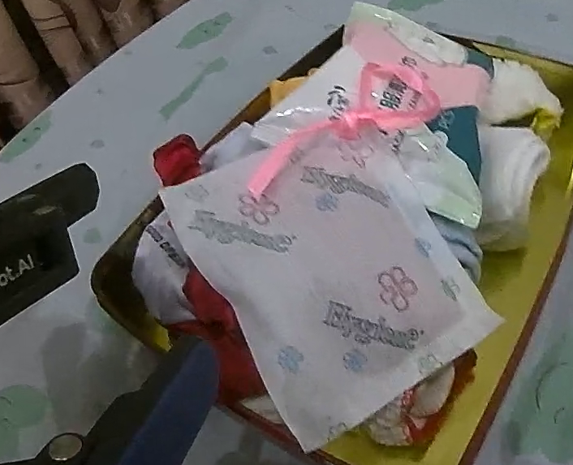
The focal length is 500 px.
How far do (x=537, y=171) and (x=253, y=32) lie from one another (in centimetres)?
25.4

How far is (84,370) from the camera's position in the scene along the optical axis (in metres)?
0.221

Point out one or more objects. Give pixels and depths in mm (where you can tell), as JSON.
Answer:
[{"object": "white Hygiene tissue pack", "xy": [338, 289], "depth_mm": 146}, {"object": "gold tray", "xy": [569, 208]}, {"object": "pink ribbon", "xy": [370, 110]}]

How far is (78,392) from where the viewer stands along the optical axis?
8.47 inches

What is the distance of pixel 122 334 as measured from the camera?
0.746ft

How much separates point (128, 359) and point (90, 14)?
0.619 metres

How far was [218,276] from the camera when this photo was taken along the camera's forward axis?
0.149m

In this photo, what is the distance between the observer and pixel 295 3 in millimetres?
376

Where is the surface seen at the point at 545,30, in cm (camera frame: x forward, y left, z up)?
(28.9, -17.4, 14.2)

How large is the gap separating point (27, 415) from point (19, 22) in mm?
616

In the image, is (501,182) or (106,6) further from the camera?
(106,6)

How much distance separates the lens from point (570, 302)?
7.25 inches

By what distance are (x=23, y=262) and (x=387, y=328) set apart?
0.111 m

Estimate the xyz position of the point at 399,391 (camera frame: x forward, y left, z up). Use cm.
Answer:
(14.2, -3.2, -4.8)

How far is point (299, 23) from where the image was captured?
1.162 feet

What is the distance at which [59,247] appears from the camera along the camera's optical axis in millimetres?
144

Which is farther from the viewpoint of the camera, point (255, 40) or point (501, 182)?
point (255, 40)

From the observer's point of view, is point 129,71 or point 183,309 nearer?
point 183,309
